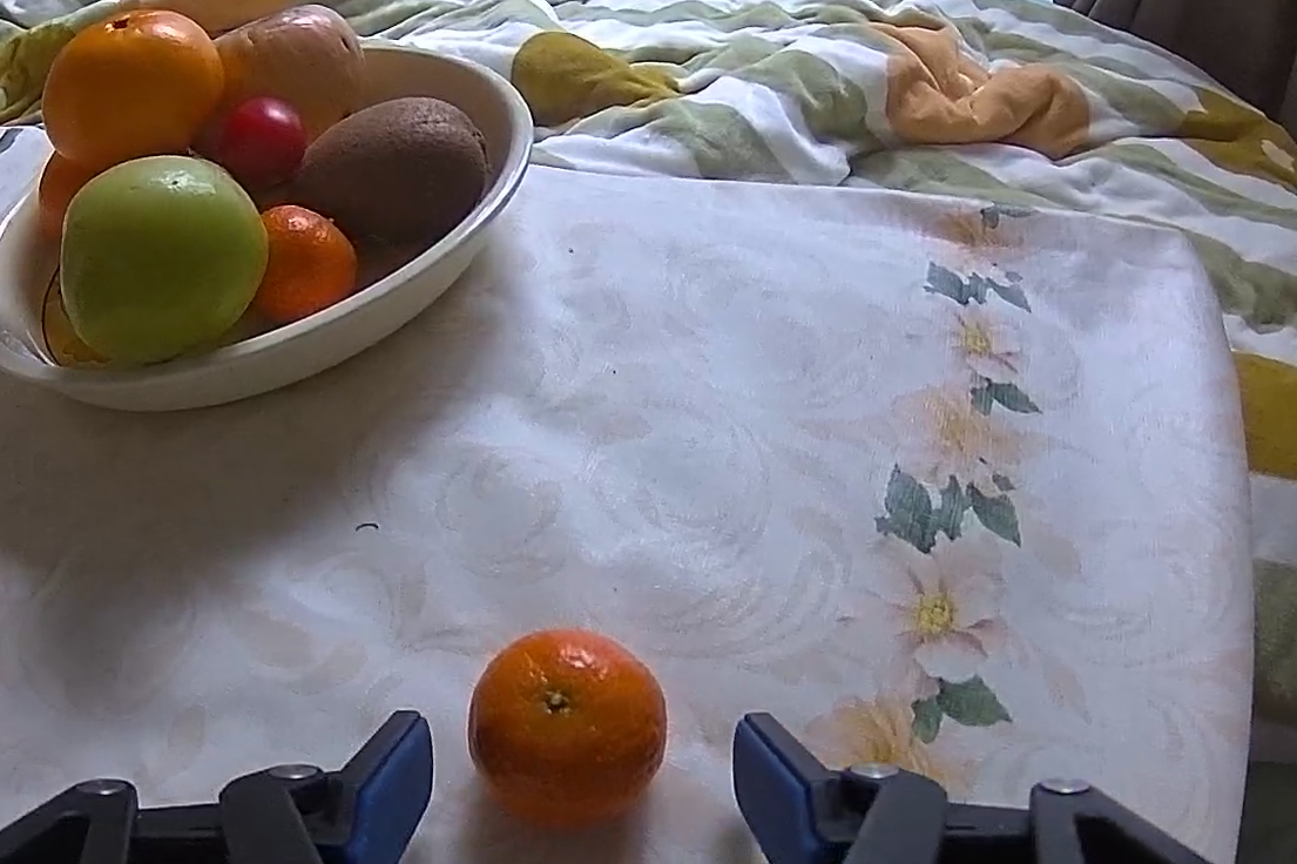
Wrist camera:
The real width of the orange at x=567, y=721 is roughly three centimetres.
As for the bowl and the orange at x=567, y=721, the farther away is the bowl.
